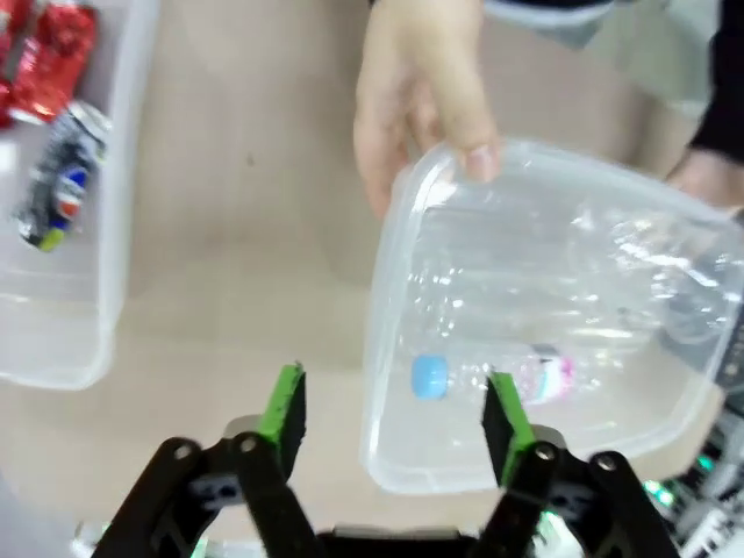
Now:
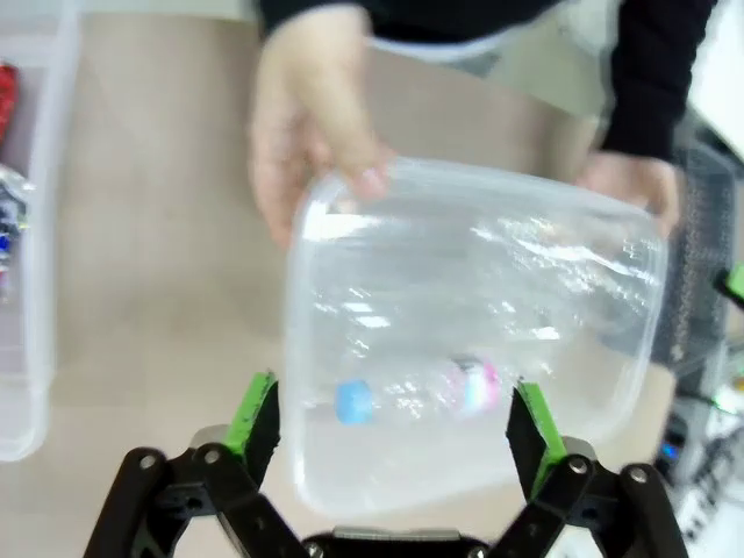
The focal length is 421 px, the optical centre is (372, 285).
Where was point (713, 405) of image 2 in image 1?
out of view
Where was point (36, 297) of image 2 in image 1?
[107, 227]
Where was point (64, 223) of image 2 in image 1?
[140, 158]
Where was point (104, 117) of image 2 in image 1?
[186, 55]
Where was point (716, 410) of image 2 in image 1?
out of view
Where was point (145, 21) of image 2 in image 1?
out of view
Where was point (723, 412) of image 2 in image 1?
out of view
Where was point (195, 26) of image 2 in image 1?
out of view
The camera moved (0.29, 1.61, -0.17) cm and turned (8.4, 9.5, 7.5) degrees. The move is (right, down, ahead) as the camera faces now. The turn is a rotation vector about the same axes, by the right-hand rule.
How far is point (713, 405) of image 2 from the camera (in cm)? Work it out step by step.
Match in image 1: out of view, so can't triangulate
Depth ≈ 133.6 cm
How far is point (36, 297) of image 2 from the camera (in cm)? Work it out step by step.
Match in image 1: (107, 227)
Lens distortion: too large to triangulate
Depth ≈ 26.5 cm
